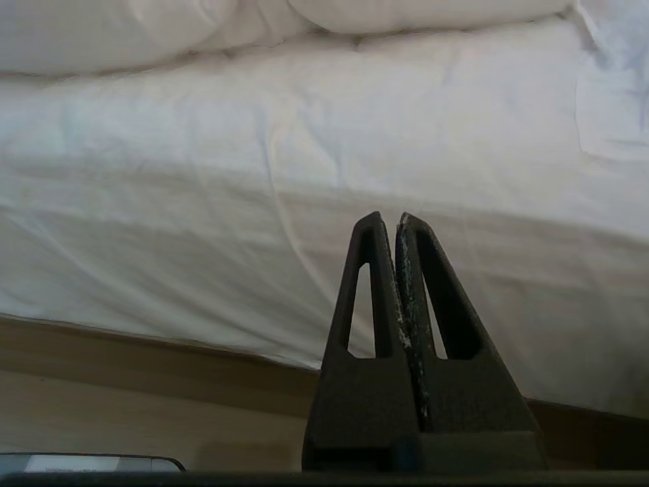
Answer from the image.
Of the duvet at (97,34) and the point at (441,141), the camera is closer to the point at (441,141).
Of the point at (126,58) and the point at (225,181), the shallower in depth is the point at (225,181).
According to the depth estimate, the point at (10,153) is 0.468 meters from the camera.
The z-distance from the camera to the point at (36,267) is 0.535 meters.
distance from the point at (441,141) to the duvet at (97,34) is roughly 0.381 meters
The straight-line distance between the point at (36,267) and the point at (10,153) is 0.137 meters.
